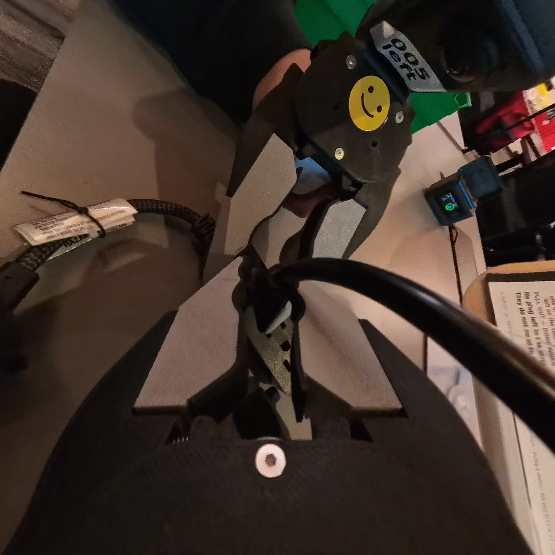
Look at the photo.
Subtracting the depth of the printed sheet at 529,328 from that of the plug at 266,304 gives -87mm.
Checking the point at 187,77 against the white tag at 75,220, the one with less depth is the white tag at 75,220.
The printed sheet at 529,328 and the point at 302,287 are 266mm apart.
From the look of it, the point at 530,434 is 218mm from the camera.
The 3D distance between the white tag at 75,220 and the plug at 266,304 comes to 113mm.
